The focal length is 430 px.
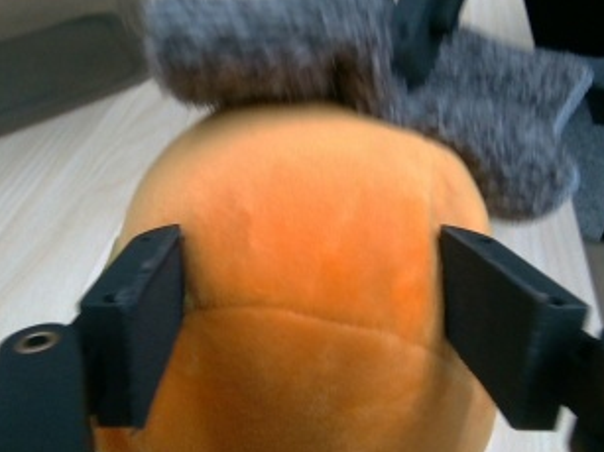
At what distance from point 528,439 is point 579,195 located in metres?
1.134

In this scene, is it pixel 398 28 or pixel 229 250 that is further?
pixel 398 28

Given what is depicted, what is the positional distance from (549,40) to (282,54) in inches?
49.57

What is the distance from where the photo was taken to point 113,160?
0.248 m

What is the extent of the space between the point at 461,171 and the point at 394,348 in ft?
0.181

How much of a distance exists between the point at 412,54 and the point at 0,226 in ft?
0.726

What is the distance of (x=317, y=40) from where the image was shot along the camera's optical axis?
0.108 metres

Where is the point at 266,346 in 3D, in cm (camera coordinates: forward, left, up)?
(8.2, 0.7, -2.3)

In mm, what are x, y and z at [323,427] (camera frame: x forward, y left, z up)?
(82, -4, -39)

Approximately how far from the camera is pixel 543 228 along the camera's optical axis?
221 millimetres

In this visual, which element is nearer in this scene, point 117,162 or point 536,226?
point 536,226

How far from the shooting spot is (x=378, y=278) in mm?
86

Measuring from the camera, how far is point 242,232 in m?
0.085

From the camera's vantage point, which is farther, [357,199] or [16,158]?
[16,158]

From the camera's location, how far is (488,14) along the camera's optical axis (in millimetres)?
344

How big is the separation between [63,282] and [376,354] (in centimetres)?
17.4

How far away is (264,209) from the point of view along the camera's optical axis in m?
0.086

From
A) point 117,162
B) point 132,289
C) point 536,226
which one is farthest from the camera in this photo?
point 117,162

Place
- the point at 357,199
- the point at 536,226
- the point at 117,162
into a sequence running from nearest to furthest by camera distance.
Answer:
the point at 357,199, the point at 536,226, the point at 117,162

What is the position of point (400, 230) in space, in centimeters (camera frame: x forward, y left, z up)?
(9.0, -2.0, -0.1)

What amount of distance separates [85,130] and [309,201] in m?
0.232

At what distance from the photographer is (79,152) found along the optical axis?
25.1cm

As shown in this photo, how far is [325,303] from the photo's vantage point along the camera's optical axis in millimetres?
82
